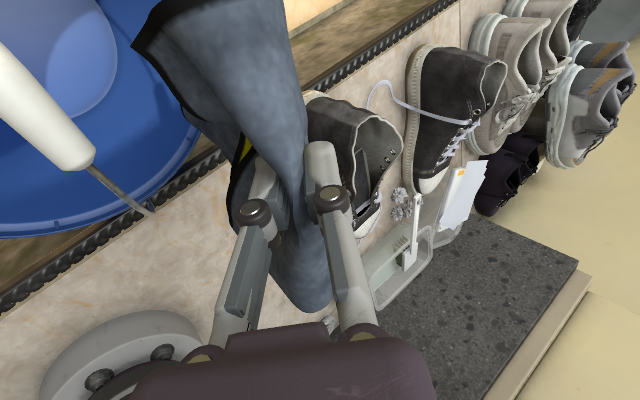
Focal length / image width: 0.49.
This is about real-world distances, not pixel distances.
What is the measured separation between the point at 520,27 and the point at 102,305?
70.2 centimetres

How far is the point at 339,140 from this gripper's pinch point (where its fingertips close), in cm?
21.5

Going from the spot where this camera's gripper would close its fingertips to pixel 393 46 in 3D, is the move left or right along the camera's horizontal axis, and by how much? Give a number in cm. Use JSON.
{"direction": "right", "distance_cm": 11.7}

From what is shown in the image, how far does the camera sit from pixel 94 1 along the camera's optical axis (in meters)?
0.425

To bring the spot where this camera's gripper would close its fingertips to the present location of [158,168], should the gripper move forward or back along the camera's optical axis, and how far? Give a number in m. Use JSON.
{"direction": "forward", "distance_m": 0.193}

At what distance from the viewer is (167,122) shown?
349 mm

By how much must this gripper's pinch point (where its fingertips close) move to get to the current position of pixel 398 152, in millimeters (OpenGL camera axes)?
(101, 49, -251)

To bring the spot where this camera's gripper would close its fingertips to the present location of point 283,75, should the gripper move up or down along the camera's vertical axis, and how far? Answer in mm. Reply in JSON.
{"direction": "up", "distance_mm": 32}

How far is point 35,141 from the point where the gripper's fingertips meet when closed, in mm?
116

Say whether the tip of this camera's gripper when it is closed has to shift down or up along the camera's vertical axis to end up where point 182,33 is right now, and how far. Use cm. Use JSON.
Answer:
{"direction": "up", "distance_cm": 4.1}

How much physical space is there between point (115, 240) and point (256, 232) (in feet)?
1.004

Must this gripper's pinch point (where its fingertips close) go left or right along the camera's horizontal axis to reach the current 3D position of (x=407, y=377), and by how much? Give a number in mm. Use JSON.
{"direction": "right", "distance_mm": 23}

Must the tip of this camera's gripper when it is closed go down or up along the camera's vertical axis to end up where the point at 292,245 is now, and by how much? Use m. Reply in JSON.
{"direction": "down", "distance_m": 0.026}

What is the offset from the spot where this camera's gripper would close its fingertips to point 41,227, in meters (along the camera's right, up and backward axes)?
(-0.228, -0.031, -0.146)

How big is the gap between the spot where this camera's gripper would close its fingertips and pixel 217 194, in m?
0.281

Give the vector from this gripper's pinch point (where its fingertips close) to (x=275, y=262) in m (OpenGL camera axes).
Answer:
(-0.013, -0.038, -0.029)

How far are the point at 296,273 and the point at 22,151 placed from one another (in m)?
0.403

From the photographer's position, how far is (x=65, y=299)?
326 millimetres

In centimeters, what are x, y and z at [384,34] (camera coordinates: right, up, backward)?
(9.2, 23.7, -46.3)

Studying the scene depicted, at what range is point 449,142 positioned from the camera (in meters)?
0.518
